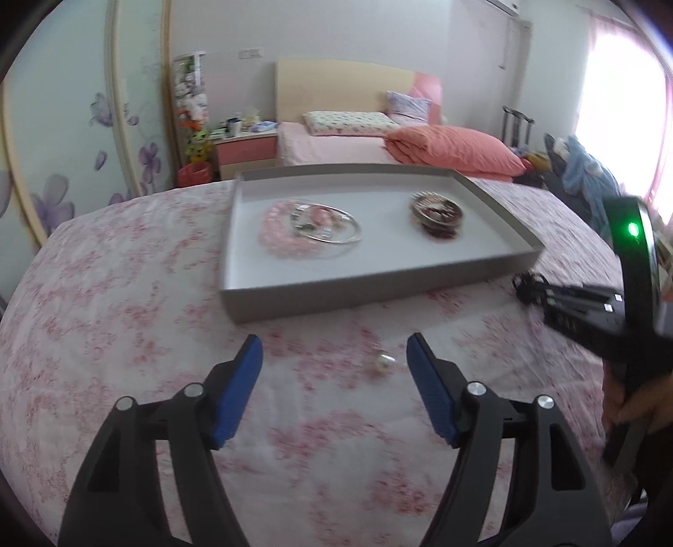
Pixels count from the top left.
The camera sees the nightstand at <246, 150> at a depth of 1.634 m.
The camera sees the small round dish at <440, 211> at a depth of 0.292 m.
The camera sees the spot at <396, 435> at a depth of 0.127 m.
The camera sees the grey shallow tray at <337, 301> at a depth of 0.184 m.
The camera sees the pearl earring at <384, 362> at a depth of 0.160 m.
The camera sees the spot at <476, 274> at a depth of 0.209 m.
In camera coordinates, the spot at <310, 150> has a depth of 1.339 m.
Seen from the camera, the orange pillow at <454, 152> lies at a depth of 1.045 m.
